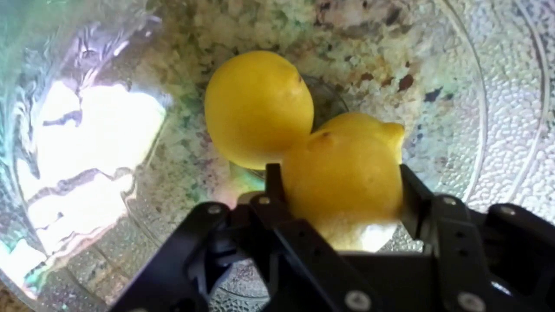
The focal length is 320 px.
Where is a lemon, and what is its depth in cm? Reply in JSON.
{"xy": [259, 106], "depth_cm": 16.2}
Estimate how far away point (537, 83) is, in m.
0.150
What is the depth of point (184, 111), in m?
0.218
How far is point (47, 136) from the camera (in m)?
0.162
